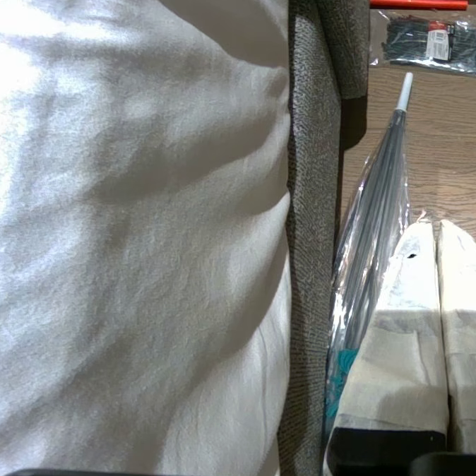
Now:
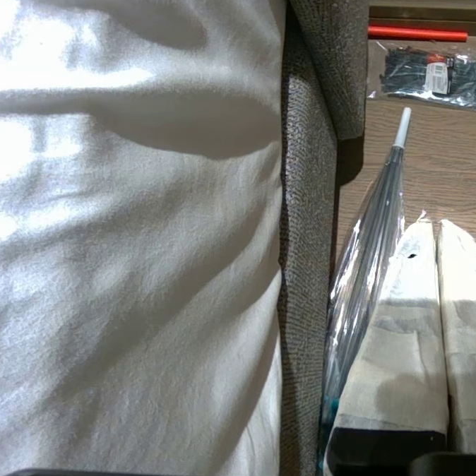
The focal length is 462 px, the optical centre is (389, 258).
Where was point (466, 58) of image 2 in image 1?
[466, 25]
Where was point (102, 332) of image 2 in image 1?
[129, 163]
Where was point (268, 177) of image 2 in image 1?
[277, 96]
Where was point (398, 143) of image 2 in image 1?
[400, 107]
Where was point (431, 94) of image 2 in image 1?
[432, 60]
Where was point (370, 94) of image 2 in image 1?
[372, 61]
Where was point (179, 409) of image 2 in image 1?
[196, 272]
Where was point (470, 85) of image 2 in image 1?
[471, 51]
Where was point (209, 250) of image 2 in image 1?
[223, 134]
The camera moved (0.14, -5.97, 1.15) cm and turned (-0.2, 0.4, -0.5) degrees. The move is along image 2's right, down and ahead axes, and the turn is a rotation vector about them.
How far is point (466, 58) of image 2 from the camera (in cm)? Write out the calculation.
Match in image 1: (466, 25)
Lens distortion: small
Corrected for the turn = (466, 25) rotated by (0.2, -0.4, 0.5) degrees = (465, 24)
Shift in y = 24 − 58 = -34 px
Pixels from centre = 24 − 258 = -234 px
Depth = (focal length × move down − pixels from centre × move ahead) / shift = (462 × (-5.97) − (-234) × 1.15) / (-34) = (-2758.14 − (-269.1)) / (-34) = -2489.04 / (-34) = 73.2 cm
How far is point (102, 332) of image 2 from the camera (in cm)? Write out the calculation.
Match in image 1: (129, 163)
Lens distortion: small
Corrected for the turn = (129, 163) rotated by (0.2, -0.4, 0.5) degrees = (125, 159)
Shift in y = 159 − 332 = -173 px
Pixels from centre = 159 − 258 = -99 px
Depth = (focal length × move down − pixels from centre × move ahead) / shift = (462 × (-5.97) − (-99) × 1.15) / (-173) = (-2758.14 − (-113.85)) / (-173) = -2644.29 / (-173) = 15.3 cm
